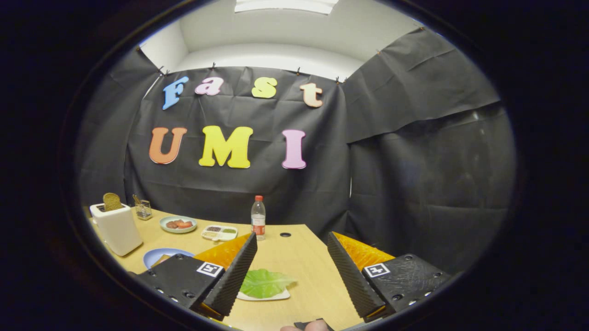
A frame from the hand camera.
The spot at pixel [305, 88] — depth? about 108.7 centimetres
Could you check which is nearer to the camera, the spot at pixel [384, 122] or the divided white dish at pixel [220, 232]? the divided white dish at pixel [220, 232]
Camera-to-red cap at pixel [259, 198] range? about 59.6 centimetres
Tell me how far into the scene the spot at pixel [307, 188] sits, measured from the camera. about 103.4 centimetres
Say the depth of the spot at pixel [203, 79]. about 81.2 centimetres
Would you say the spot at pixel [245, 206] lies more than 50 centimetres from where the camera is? yes
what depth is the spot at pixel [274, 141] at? about 99.4 centimetres
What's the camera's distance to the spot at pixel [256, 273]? about 29.3 centimetres
